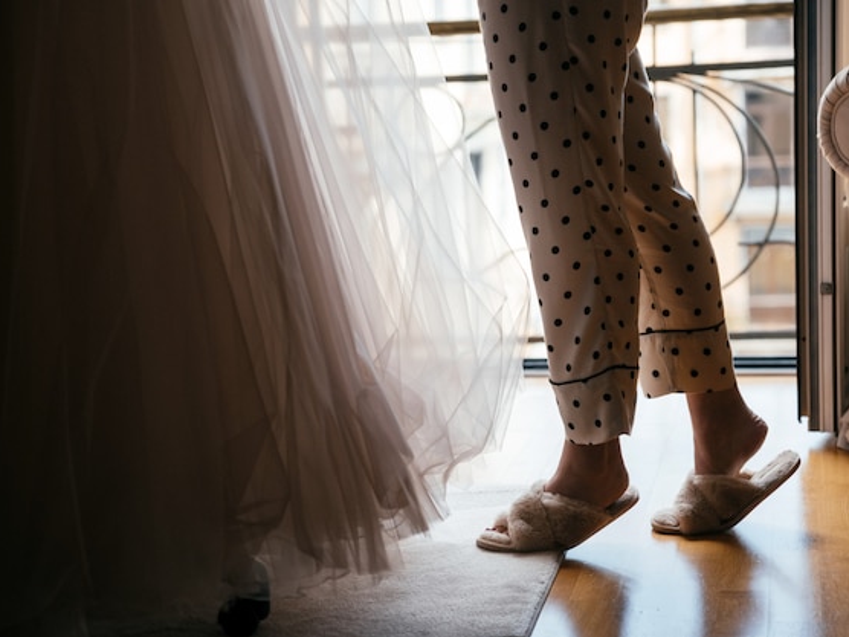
1. Please, the length of the fuzzy white slipper at (550, 521)?
0.24 meters.
2. From this photo, how wide is the fuzzy white slipper at (550, 521)?
0.10 meters.
3. How far is the fuzzy white slipper at (550, 521) from where the picture was taken?
2.82 meters.
